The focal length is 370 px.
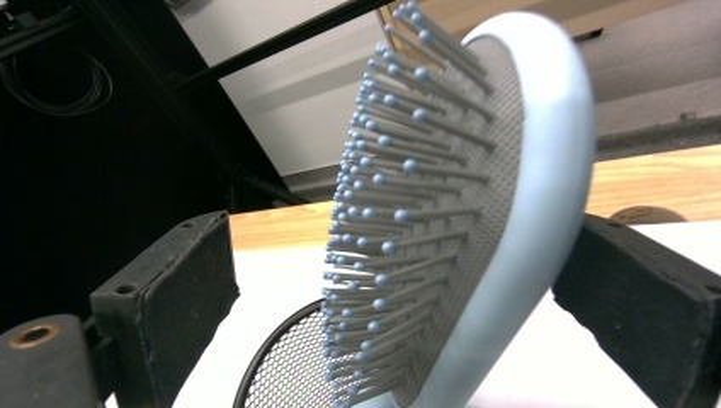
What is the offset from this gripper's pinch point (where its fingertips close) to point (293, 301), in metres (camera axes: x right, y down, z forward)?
(-0.070, 0.084, 0.229)

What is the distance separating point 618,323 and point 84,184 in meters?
1.466

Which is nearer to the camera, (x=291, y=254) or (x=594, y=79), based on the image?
(x=291, y=254)

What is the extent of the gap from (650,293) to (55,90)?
152.5 centimetres

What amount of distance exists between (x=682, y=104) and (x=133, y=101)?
181.5cm

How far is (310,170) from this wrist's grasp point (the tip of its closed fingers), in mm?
1692

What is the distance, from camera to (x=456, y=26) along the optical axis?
116.2 cm

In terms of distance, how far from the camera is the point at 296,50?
1.354 m

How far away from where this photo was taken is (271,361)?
6.86 inches

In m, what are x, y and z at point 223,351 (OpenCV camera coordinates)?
(-0.123, 0.134, 0.333)

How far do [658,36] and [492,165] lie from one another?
6.328 ft

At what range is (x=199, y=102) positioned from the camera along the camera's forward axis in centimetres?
133.8

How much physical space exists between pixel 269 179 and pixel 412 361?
4.920 ft

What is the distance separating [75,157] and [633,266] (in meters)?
1.474

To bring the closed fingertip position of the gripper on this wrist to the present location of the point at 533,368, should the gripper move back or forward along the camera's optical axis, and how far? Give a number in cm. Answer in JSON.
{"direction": "forward", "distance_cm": 9.7}

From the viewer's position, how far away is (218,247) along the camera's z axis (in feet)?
0.293

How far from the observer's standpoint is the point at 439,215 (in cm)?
7.3

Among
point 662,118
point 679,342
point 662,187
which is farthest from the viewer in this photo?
point 662,118

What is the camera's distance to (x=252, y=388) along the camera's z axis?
0.543ft

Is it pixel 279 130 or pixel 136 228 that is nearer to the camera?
pixel 136 228

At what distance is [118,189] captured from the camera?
126.5 cm

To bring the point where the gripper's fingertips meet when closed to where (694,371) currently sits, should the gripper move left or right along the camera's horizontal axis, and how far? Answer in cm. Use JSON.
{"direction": "right", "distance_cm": 4.7}

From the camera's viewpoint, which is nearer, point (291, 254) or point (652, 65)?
point (291, 254)

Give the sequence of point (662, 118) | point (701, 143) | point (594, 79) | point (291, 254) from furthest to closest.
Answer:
point (594, 79)
point (662, 118)
point (701, 143)
point (291, 254)

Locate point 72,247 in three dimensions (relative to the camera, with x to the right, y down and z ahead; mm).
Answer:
(-910, 139, 1161)

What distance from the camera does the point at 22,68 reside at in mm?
1092

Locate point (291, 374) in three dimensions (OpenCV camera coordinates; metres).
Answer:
(-0.033, 0.083, 0.177)
